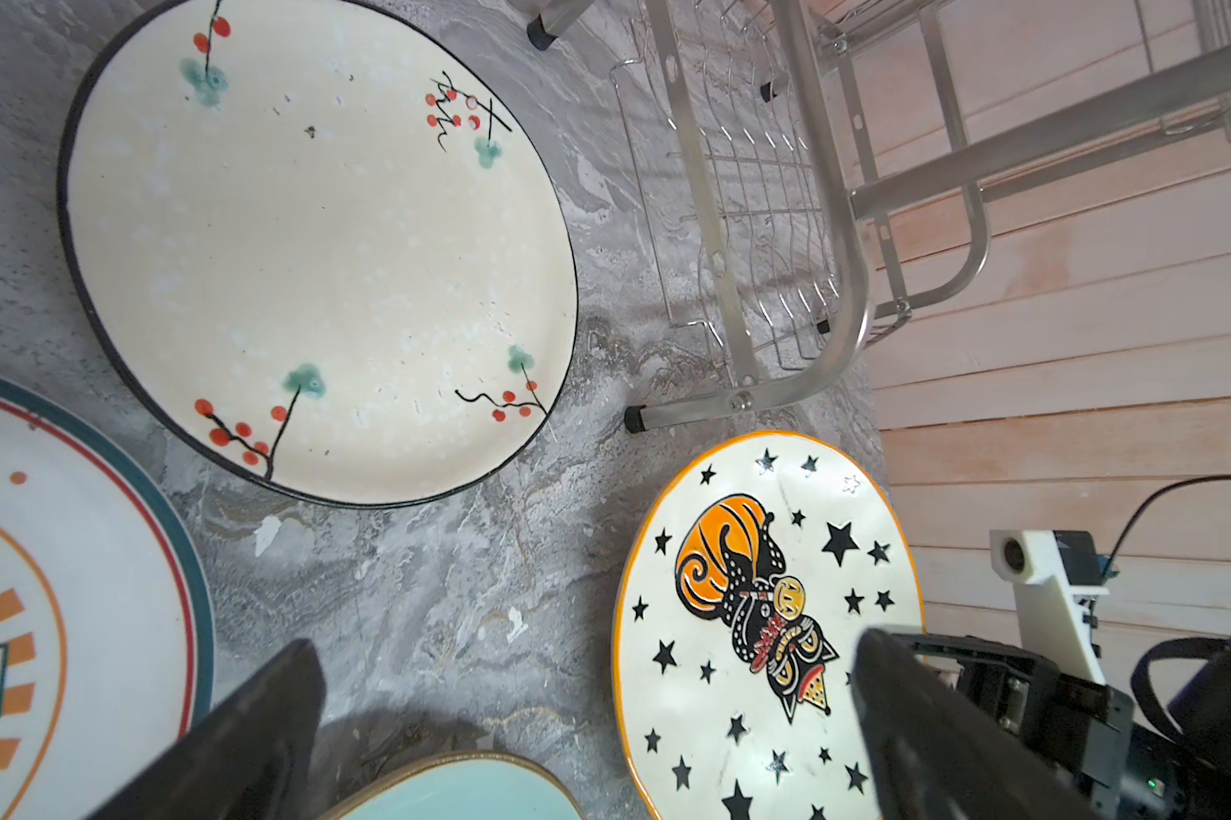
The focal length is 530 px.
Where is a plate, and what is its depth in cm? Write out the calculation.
Location: (318, 240)
Edges: (105, 349), (527, 139)
Size in the image = sqrt((527 - 105)**2 + (349 - 139)**2) = 471 px
Physical size ~ 19.4 cm
Depth = focal length * physical size / size in the image = 530 * 19.4 / 471 = 21.8 cm
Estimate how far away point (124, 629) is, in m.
0.154
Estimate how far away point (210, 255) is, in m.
0.184
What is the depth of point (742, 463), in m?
0.313
